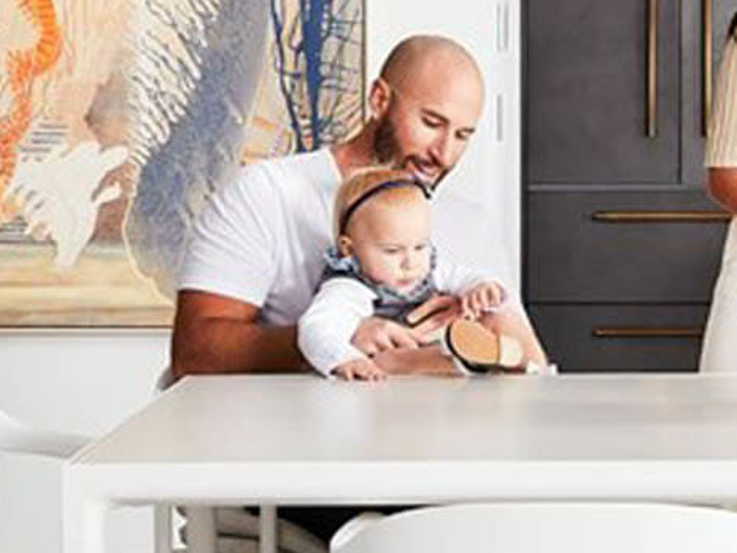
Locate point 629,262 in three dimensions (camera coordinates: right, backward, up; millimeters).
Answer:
(645, -6627, 34)

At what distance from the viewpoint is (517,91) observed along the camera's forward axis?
6.38m

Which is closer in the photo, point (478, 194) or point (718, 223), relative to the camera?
point (478, 194)

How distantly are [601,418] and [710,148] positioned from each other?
3.96 ft

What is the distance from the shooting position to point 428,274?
3550 mm

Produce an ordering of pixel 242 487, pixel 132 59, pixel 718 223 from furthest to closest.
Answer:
1. pixel 718 223
2. pixel 132 59
3. pixel 242 487

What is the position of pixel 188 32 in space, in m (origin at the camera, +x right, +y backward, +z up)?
(-0.36, -5.49, 0.49)

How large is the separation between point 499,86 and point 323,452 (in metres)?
3.18

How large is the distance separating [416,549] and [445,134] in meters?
1.28

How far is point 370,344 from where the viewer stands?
11.4 ft

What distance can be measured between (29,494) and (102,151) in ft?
2.38

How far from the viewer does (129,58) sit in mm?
5499

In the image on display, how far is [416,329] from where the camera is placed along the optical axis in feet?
11.5

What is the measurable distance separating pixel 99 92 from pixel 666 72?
5.60 feet

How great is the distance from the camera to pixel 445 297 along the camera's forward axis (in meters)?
3.55

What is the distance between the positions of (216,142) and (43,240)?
40 cm

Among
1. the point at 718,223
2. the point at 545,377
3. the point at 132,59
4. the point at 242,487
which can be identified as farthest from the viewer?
the point at 718,223

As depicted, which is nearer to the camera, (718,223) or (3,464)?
(3,464)

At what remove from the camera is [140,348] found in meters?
5.56

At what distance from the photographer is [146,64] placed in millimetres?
5495

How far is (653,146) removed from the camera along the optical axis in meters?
6.64

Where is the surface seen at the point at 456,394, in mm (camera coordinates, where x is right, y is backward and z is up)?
(107, -3282, -144)

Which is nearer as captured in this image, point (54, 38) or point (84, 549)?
point (84, 549)
